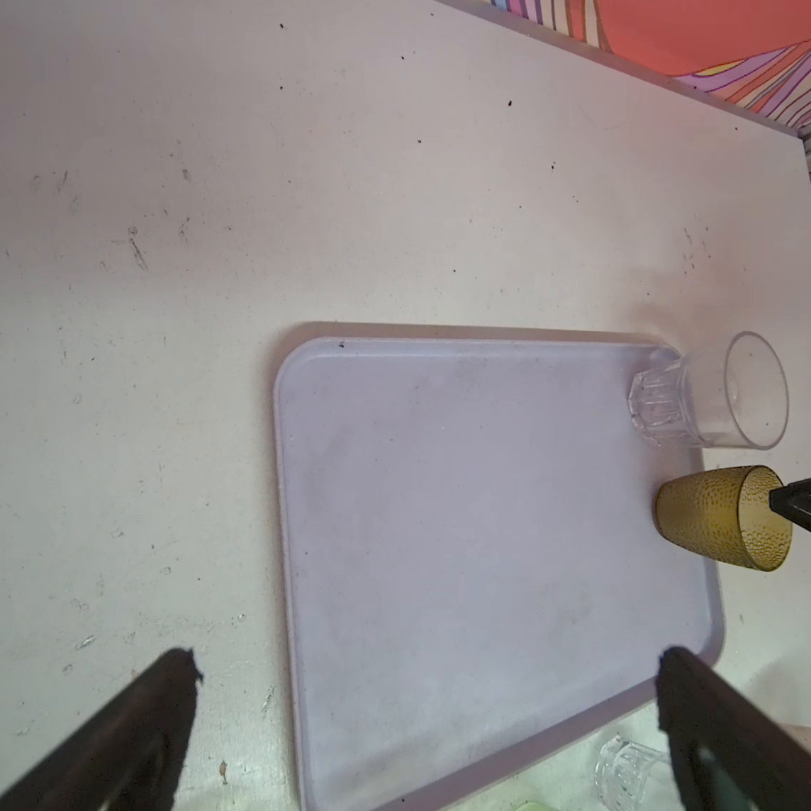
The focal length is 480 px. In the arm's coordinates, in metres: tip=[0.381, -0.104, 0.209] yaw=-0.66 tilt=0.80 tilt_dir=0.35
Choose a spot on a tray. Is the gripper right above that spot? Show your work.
Tray: pixel (464, 542)
Going straight down, the gripper lands at: (255, 568)
Error right in the picture ≈ 0.135 m
Error up in the picture ≈ 0.009 m
Picture right, in the arm's axes = (cos(yaw), sin(yaw)) = (cos(-0.66), sin(-0.66)) = (0.790, -0.613)
Picture up, in the arm's axes = (-sin(yaw), cos(yaw)) = (0.613, 0.790)
Move = error right * picture right + error up * picture up = 0.135 * (0.790, -0.613) + 0.009 * (0.613, 0.790) = (0.112, -0.076) m
Goal = tip + move = (0.381, -0.104) + (0.112, -0.076) = (0.493, -0.180) m
Length of the move = sqrt(0.112^2 + (-0.076)^2) = 0.135 m
Lined up (within 0.02 m)? 0.135 >= 0.02, so no
